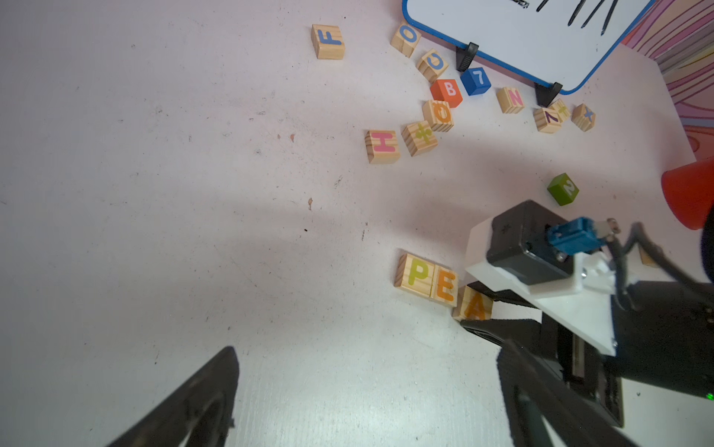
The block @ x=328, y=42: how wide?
about 0.03 m
